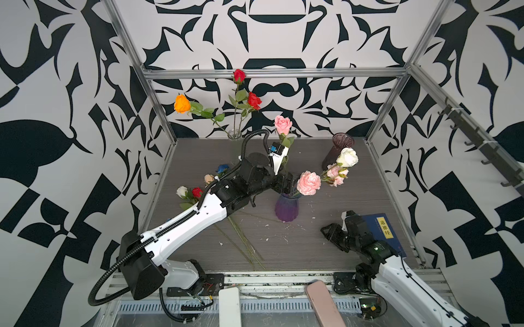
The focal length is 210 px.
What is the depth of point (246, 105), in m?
0.94
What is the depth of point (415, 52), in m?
0.88
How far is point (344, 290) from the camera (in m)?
0.73
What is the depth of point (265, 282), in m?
0.77
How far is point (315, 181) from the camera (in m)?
0.65
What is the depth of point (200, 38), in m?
0.86
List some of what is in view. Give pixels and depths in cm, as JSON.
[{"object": "orange artificial rose", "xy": [182, 103], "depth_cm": 77.3}, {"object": "small red artificial rose", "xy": [239, 76], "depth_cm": 89.5}, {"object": "large red artificial rose", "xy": [254, 101], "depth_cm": 93.1}, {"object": "dark maroon glass vase", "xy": [341, 141], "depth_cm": 98.7}, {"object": "white phone-like device", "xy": [229, 311], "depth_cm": 66.1}, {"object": "small circuit board", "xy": [371, 307], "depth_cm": 72.0}]
